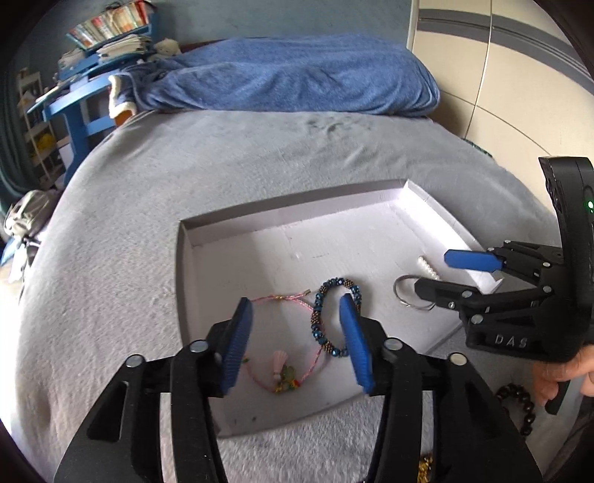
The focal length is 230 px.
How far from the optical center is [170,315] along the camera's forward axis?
167mm

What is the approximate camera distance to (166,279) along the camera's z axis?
191mm

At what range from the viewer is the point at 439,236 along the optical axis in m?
0.25

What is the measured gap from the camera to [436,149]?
0.54 metres

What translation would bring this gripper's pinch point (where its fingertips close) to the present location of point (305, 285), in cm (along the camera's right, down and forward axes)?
(0.7, 0.0, 6.8)

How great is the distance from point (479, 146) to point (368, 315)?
1.41m

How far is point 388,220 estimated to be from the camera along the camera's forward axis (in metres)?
0.27

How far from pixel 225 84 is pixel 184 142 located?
410 mm

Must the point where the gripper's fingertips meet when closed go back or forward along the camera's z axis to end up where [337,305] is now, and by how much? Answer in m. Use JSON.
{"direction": "forward", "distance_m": 0.055}

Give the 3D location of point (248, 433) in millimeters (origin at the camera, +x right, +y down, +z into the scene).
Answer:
(-32, 123, 111)

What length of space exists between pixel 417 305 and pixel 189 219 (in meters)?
0.23

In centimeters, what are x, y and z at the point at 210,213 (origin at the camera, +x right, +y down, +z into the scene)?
(-8.3, -3.1, 20.7)

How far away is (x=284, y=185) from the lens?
1.041 ft

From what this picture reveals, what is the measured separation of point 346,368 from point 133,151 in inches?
22.63

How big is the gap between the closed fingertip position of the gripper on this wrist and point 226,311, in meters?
0.08

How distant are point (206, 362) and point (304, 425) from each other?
0.324 ft

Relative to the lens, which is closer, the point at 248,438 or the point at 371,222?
the point at 248,438

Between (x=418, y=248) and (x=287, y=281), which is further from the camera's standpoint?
(x=418, y=248)

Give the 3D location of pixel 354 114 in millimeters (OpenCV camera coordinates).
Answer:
(204, -468, 707)

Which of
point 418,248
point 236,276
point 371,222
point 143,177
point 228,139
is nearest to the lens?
point 236,276

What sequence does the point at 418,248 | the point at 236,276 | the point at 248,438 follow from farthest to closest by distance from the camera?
the point at 418,248
the point at 236,276
the point at 248,438

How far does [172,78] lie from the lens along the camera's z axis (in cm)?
57.6

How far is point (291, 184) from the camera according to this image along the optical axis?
32.2 centimetres

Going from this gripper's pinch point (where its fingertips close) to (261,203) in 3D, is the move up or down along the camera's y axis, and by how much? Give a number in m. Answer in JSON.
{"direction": "up", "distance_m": 0.077}

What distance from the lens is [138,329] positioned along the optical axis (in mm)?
153

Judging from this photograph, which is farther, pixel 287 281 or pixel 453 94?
pixel 453 94

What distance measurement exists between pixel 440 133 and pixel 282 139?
2.201ft
